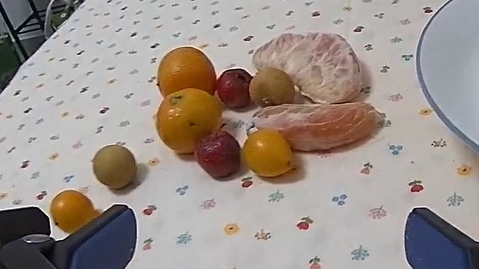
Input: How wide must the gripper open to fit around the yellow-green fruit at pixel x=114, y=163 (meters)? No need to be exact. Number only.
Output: 0.03
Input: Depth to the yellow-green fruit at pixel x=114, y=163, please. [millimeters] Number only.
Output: 278
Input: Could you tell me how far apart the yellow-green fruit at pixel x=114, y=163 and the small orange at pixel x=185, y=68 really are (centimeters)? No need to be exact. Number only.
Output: 8
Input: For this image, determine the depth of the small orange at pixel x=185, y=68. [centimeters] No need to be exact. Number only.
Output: 31
